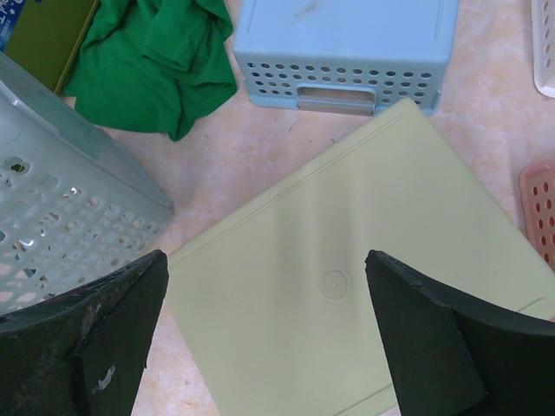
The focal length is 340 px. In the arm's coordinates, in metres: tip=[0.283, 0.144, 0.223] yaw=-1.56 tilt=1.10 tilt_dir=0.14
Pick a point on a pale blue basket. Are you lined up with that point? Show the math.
Pale blue basket: at (299, 49)
Where the gripper would land if lowered straight down: (310, 269)
Offset right in the image ≈ -0.004 m
Offset up in the image ≈ 0.190 m
Image right, in the arm's axes = (cos(yaw), sin(yaw)) = (cos(-1.56), sin(-1.56)) = (0.011, -1.000)
Image up, in the arm's axes = (-sin(yaw), cos(yaw)) = (1.000, 0.011)
Move = offset right × image right + offset up × image up = -0.004 × (0.011, -1.000) + 0.190 × (1.000, 0.011) = (0.190, 0.006) m
Target = tip + move = (0.283, 0.144) + (0.190, 0.006) = (0.473, 0.150) m
Distance to move = √(0.190² + 0.006²) = 0.190 m
Lined up (within 0.02 m)? 0.190 ≥ 0.02, so no
